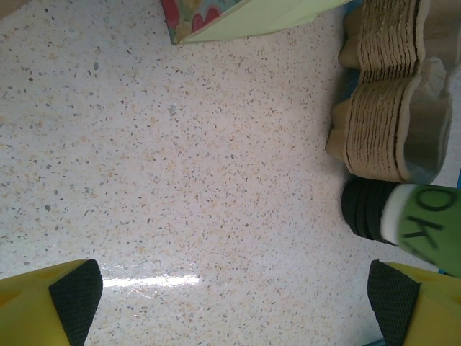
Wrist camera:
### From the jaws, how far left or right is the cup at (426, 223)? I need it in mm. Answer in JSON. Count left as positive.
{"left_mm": -178}

